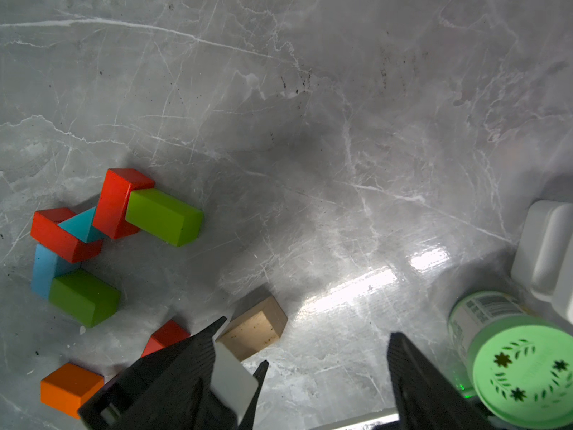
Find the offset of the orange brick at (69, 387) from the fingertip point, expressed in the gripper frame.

Left 27.2 centimetres, down 22.4 centimetres, forward 10.9 centimetres.

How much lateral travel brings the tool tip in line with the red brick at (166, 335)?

Left 13.3 centimetres.

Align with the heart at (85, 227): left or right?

Left.

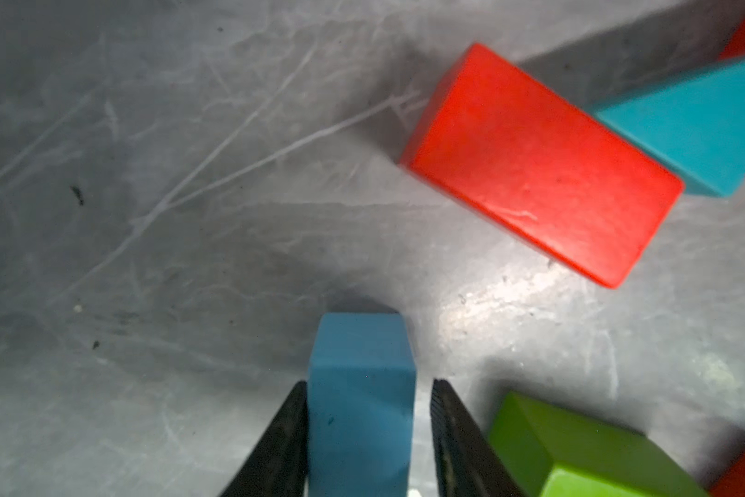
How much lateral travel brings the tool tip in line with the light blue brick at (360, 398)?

Left 0.6 centimetres.

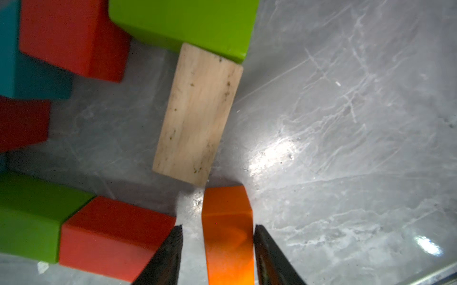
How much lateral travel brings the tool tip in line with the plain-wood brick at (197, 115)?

Left 1.2 centimetres.

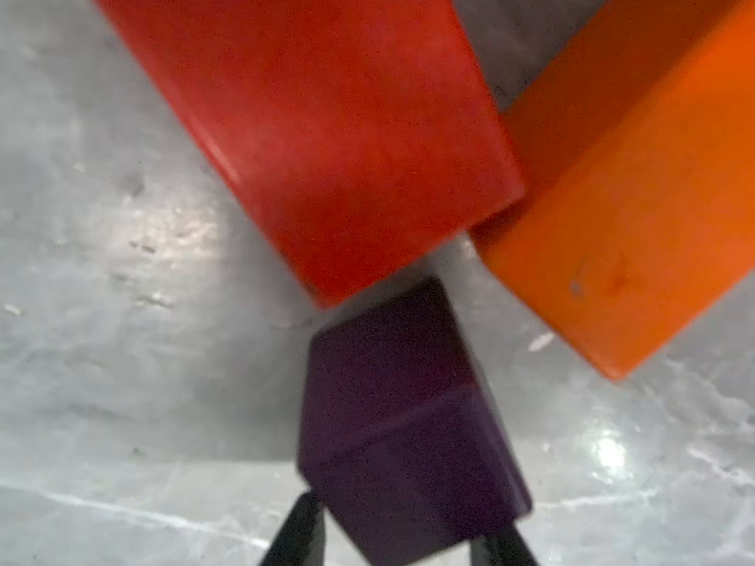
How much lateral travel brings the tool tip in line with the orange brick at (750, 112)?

Right 4.4 centimetres.

